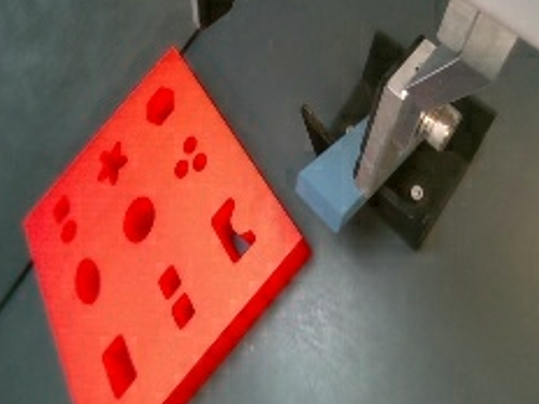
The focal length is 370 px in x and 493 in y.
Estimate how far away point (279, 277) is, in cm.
32.7
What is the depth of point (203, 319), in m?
0.31
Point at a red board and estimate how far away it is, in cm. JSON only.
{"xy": [163, 242], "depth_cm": 34.7}
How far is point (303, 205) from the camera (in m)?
0.37
